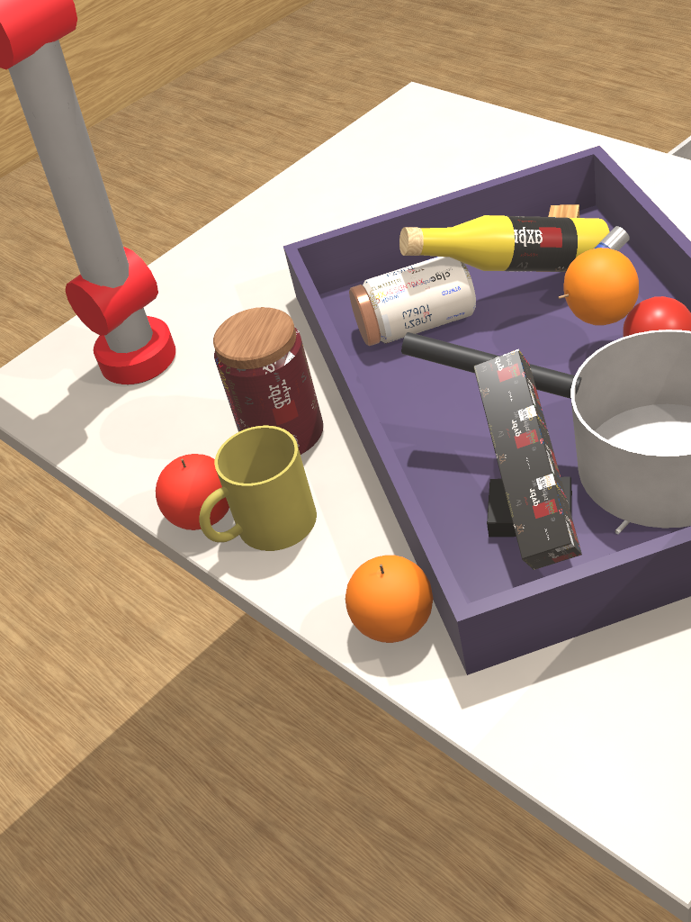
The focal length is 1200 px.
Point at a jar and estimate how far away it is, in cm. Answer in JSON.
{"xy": [412, 300], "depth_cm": 131.1}
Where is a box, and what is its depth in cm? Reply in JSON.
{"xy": [526, 461], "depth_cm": 105.6}
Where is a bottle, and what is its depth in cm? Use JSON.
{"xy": [508, 242], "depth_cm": 129.5}
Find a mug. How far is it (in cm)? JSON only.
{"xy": [267, 502], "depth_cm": 112.4}
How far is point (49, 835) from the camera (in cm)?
191.3
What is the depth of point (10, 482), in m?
2.536
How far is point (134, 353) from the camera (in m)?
1.379
